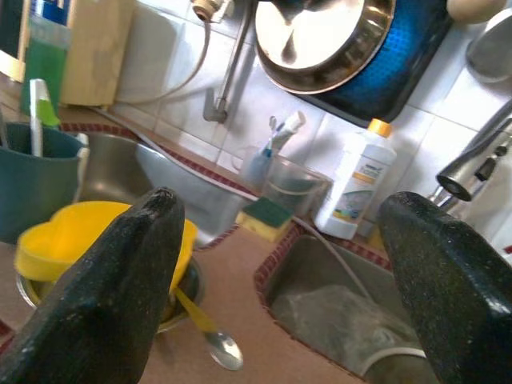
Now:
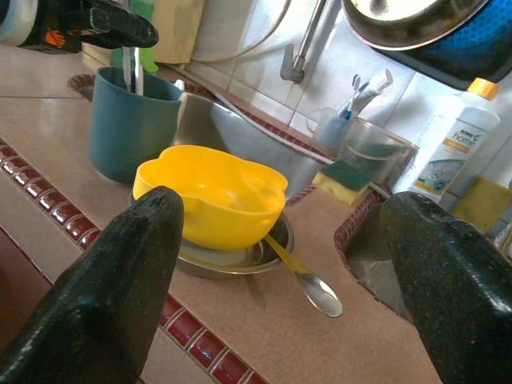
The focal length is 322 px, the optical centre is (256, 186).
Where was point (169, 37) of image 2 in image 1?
[87, 80]
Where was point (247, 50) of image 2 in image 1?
[170, 92]
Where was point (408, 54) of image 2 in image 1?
[316, 97]
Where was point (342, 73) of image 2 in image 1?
[261, 113]
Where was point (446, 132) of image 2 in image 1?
[354, 166]
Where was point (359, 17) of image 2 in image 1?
[271, 64]
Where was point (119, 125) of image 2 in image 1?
[9, 186]
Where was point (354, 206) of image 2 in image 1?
[277, 241]
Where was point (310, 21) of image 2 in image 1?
[229, 66]
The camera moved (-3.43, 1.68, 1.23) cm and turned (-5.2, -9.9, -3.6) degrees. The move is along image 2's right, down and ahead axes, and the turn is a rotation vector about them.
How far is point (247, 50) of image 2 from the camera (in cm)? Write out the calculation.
In image 1: (170, 92)
Lens distortion: small
With the camera's turn undone = (170, 92) rotated by (5.2, 9.9, 3.6) degrees = (233, 59)
Disparity in x = 233 - 247 = -14 px
Pixels from centre = 233 - 256 = -23 px
Depth = (focal length * move right - pixels from centre * move ahead) / disparity = (322 * (-3.43) - (-23) * 1.23) / (-14) = (-1104.46 - (-28.29)) / (-14) = -1076.17 / (-14) = 76.9 cm
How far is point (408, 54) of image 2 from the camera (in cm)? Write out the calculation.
In image 1: (316, 97)
Lens distortion: small
With the camera's turn undone = (316, 97) rotated by (5.2, 9.9, 3.6) degrees = (386, 65)
Disparity in x = 386 - 408 = -22 px
Pixels from centre = 386 - 256 = 130 px
Depth = (focal length * move right - pixels from centre * move ahead) / disparity = (322 * (-3.43) - 130 * 1.23) / (-22) = (-1104.46 - 159.9) / (-22) = -1264.36 / (-22) = 57.5 cm
